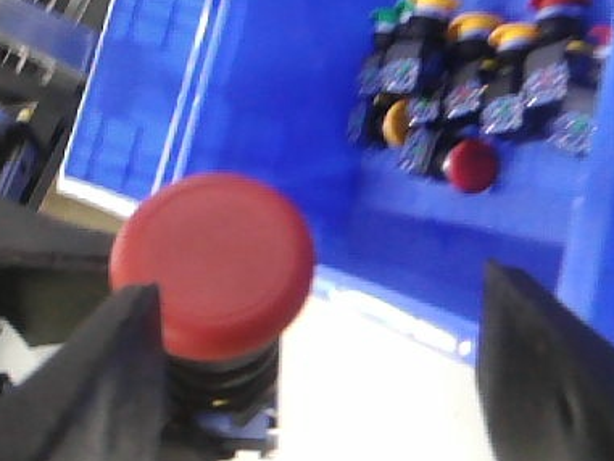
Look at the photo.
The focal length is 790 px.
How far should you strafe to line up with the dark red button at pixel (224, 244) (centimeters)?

left by 1.6

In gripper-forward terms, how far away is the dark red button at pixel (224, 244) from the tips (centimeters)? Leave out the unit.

2.2

